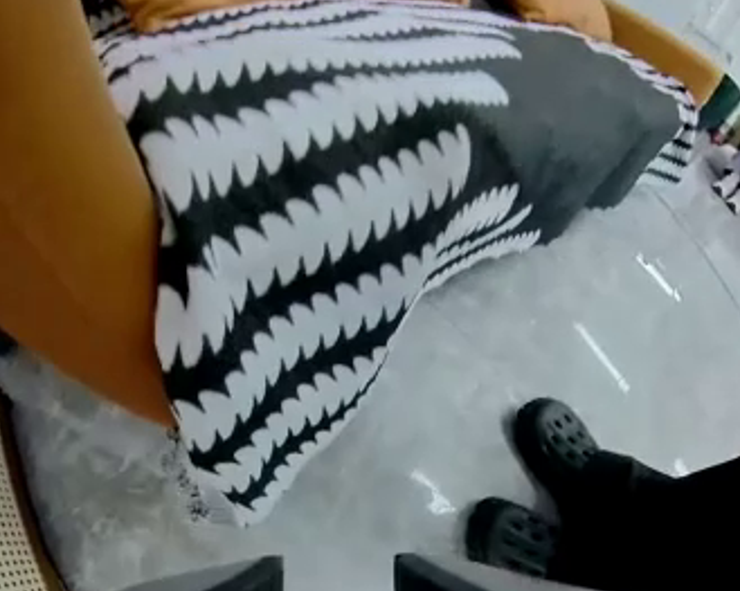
- From the camera's point of view, is point 212,295 or point 536,358 farther away?
- point 536,358
- Please tell me the depth of point 464,279 as seen from the camera. A rough figure will do.
- about 26 in
- What distance is the black-and-white patterned blanket located at 318,185 from the camera at? A rough figure will do. Not visible? Then just say "None".
- about 8 in
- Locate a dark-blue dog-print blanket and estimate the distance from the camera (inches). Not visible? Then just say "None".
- None
